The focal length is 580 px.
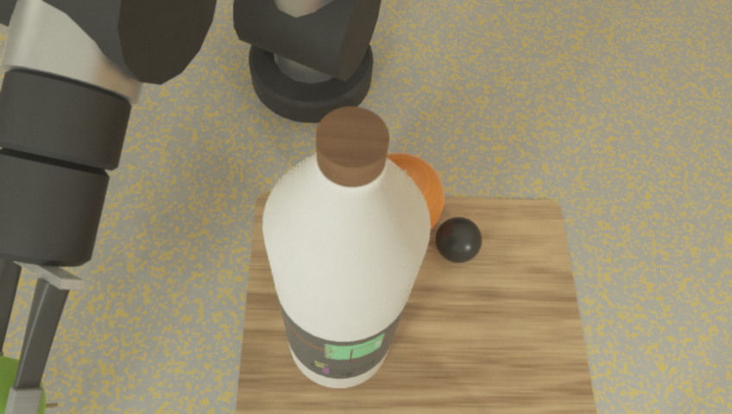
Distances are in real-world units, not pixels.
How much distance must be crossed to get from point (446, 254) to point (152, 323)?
0.874ft

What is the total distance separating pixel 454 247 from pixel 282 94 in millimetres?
231

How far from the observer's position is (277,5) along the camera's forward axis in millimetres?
516

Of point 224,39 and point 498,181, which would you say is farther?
point 224,39

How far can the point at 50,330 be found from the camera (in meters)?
0.324

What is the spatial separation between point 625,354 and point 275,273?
1.193 feet

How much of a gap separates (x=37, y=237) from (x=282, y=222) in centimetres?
14.8

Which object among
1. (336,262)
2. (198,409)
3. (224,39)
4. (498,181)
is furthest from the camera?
(224,39)

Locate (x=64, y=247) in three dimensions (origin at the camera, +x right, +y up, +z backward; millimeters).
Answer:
(-172, -23, -334)

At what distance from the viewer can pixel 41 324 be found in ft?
1.049

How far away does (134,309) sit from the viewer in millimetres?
515

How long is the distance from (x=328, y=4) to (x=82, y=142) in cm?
26.0

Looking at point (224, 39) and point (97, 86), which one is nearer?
point (97, 86)

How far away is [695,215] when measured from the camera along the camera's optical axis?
0.592m

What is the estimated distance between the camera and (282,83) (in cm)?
59.5

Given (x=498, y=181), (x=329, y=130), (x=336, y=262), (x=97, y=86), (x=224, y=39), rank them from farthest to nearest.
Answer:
(x=224, y=39), (x=498, y=181), (x=97, y=86), (x=336, y=262), (x=329, y=130)

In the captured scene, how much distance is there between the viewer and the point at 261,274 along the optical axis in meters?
0.535

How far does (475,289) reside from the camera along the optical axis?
0.540 m

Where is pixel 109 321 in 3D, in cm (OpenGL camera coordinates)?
(-22.4, -10.0, -50.9)

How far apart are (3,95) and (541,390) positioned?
17.79 inches

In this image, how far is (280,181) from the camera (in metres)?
0.308

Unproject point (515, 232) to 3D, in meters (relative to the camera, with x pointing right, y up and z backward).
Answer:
(0.146, -0.025, -0.569)
